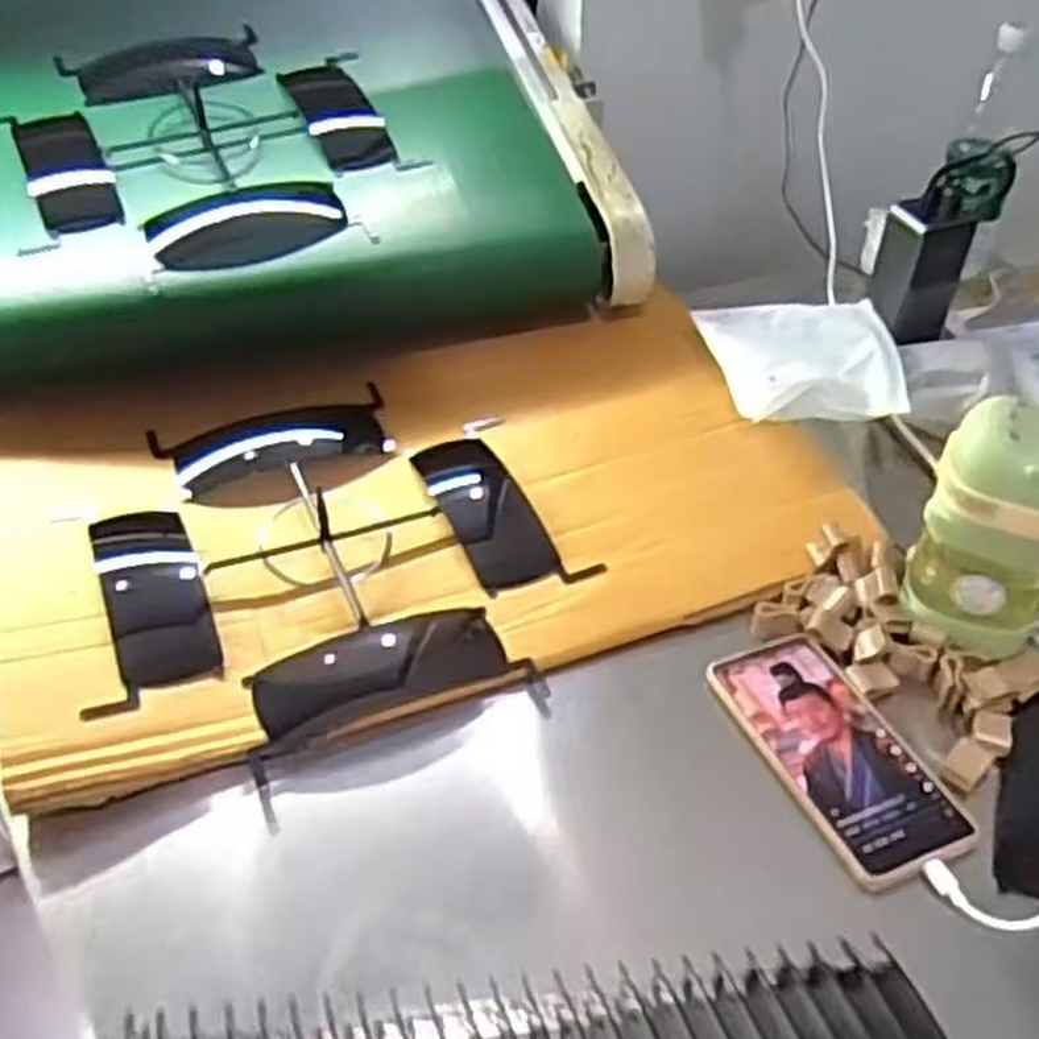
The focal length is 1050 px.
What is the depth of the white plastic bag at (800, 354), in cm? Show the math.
Edge pixels: (717, 365), (900, 356)
Physical span parallel to the image plane ≈ 14.5 cm
Apparent span = √((900 - 717)² + (365 - 356)²) = 183 px
Depth = focal length · physical span / apparent span = 1050 · 14.5 / 183 = 83.2 cm
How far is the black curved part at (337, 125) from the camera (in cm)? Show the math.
Edge pixels: (312, 67), (372, 168)
Physical span parallel to the image plane ≈ 10.1 cm
Apparent span = √((372 - 312)² + (168 - 67)²) = 117 px
Depth = focal length · physical span / apparent span = 1050 · 10.1 / 117 = 90.6 cm
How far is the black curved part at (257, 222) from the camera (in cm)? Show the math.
Edge pixels: (150, 251), (343, 202)
Physical span parallel to the image plane ≈ 15.6 cm
Apparent span = √((343 - 150)² + (251 - 202)²) = 199 px
Depth = focal length · physical span / apparent span = 1050 · 15.6 / 199 = 82.3 cm
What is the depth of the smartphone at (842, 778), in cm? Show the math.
Edge pixels: (758, 646), (925, 864)
Physical span parallel to the image plane ≈ 15.6 cm
Apparent span = √((925 - 758)² + (864 - 646)²) = 275 px
Depth = focal length · physical span / apparent span = 1050 · 15.6 / 275 = 59.6 cm
